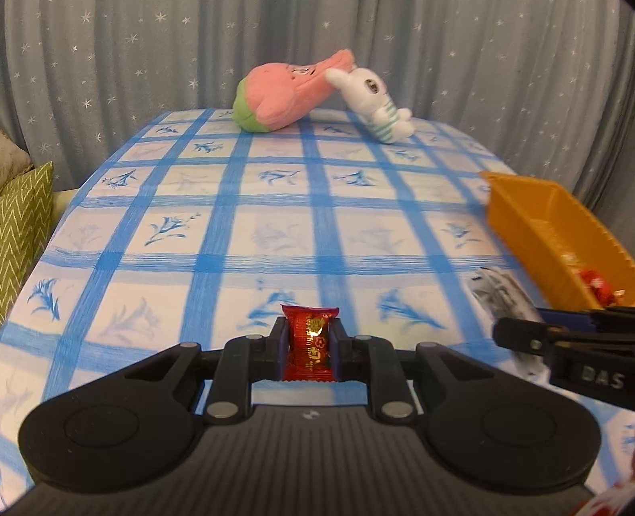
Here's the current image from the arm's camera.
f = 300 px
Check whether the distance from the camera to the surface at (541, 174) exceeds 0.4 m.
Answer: yes
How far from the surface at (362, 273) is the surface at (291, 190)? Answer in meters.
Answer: 0.155 m
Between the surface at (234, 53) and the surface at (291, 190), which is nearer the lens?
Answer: the surface at (291, 190)
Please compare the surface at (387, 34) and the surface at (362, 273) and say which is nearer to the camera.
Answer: the surface at (362, 273)
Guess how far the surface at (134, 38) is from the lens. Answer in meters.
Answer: 0.497 m
